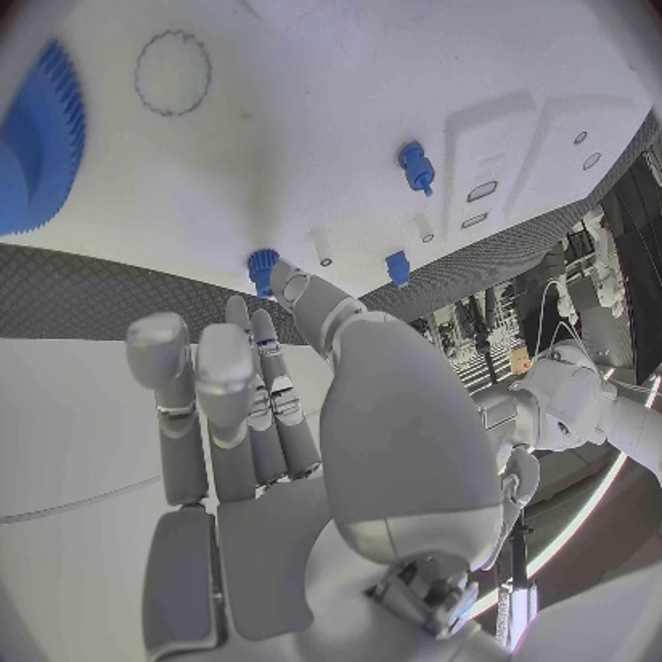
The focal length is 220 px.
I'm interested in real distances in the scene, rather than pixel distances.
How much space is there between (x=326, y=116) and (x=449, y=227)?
0.129 meters

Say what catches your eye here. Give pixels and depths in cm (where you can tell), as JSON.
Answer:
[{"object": "small blue peg", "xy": [264, 267], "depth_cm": 13.0}, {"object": "blue gear", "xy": [23, 156]}]

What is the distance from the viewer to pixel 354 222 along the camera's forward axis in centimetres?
13.7

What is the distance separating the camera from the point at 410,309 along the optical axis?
1.472 feet

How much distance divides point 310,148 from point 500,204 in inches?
6.39

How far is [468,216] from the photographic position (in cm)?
14.5

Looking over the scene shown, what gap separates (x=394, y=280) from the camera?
0.194m

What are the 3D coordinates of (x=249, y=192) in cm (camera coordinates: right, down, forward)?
(-3.7, -5.2, 9.0)

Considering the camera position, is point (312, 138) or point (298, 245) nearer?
point (312, 138)

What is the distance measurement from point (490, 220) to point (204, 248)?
0.233 m

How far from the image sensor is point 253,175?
8.2 cm

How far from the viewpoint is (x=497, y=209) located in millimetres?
145

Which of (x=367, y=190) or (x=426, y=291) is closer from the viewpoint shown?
(x=367, y=190)

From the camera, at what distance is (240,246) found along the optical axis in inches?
4.78

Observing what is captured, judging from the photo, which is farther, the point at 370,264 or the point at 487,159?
the point at 370,264

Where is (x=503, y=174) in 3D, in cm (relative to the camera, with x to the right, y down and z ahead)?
(11.3, -8.5, 10.3)

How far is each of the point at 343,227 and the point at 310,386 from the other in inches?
47.84

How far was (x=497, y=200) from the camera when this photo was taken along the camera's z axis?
5.13 inches
